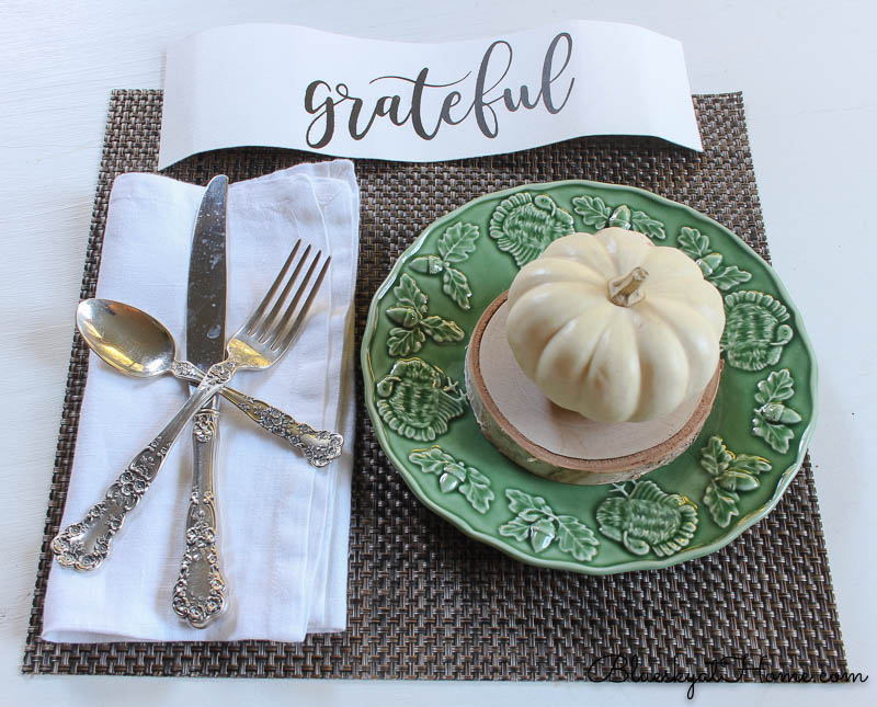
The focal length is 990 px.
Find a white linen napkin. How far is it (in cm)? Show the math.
Position in the image: (250, 459)
Opposite edges: (191, 637), (257, 180)
Size in pixels = √((257 - 191)² + (637 - 180)²) = 462 px
Real size ≈ 23.7 cm
Distance = focal length · real size / size in pixels = 990 · 23.7 / 462 = 50.8 cm
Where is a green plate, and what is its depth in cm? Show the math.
Position in the image: (562, 510)
Opposite edges: (368, 326), (803, 451)
Size in pixels = √((803 - 368)² + (451 - 326)²) = 453 px
Real size ≈ 23.3 cm
Distance = focal length · real size / size in pixels = 990 · 23.3 / 453 = 50.9 cm
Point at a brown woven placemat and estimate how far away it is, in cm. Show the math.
Position in the image: (423, 551)
Opposite edges: (88, 282), (844, 657)
Size in pixels = √((844 - 88)² + (657 - 282)²) = 844 px
Real size ≈ 43.2 cm
Distance = focal length · real size / size in pixels = 990 · 43.2 / 844 = 50.7 cm
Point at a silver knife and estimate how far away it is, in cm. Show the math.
Position in the image: (203, 353)
Opposite edges: (196, 626), (213, 179)
Size in pixels = √((213 - 196)² + (626 - 179)²) = 447 px
Real size ≈ 22.9 cm
Distance = focal length · real size / size in pixels = 990 · 22.9 / 447 = 50.7 cm
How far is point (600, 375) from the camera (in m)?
0.447
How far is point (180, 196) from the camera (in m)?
0.568
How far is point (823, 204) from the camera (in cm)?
62.2
